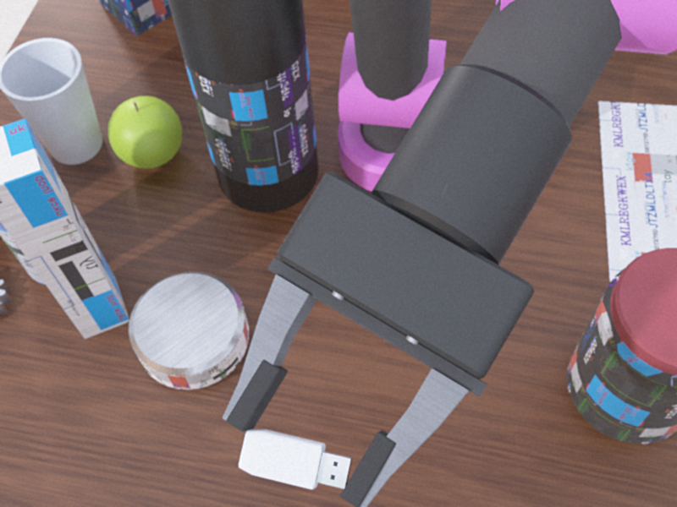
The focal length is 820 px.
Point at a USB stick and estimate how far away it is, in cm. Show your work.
Position in the image: (293, 460)
Endpoints: (243, 448), (348, 473)
Apparent span = √((348 − 243)² + (473 − 448)²) = 108 px
Actual span ≈ 4.4 cm
Depth = focal length × actual span ÷ apparent span = 820 × 4.4 ÷ 108 = 33.4 cm
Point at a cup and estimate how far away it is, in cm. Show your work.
Position in the image: (58, 110)
Endpoints: (31, 40), (65, 163)
Apparent span = √((65 − 31)² + (163 − 40)²) = 128 px
Actual span ≈ 10.6 cm
Depth = focal length × actual span ÷ apparent span = 820 × 10.6 ÷ 128 = 67.9 cm
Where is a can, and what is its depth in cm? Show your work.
Position in the image: (189, 329)
Endpoints: (167, 276), (210, 384)
Apparent span = √((210 − 167)² + (384 − 276)²) = 116 px
Actual span ≈ 8.7 cm
Depth = focal length × actual span ÷ apparent span = 820 × 8.7 ÷ 116 = 61.5 cm
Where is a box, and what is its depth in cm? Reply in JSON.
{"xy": [55, 233], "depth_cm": 51.6}
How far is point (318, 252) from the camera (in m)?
0.321
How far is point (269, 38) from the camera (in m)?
0.524
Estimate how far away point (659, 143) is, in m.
0.706
